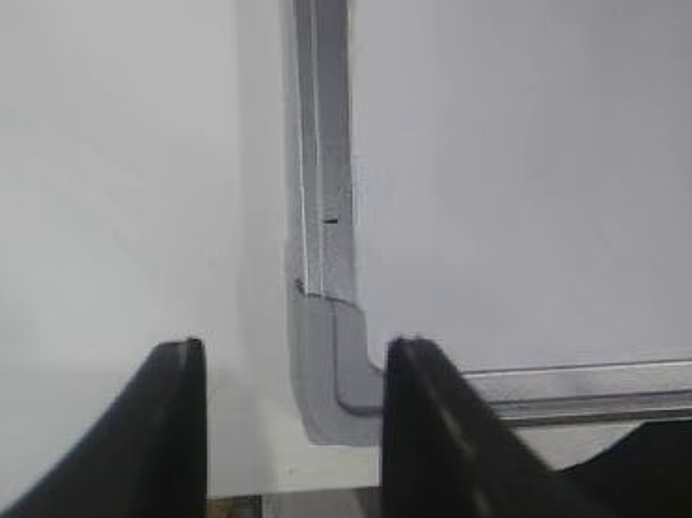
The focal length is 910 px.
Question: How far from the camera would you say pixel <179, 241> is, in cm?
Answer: 28.6 centimetres

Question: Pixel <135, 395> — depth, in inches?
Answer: 3.9 inches

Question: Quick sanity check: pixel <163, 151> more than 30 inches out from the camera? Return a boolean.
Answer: false

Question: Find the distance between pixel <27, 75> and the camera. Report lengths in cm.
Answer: 27.0 centimetres

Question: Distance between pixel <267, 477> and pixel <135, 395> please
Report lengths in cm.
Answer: 21.5 centimetres

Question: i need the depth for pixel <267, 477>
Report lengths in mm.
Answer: 307 millimetres

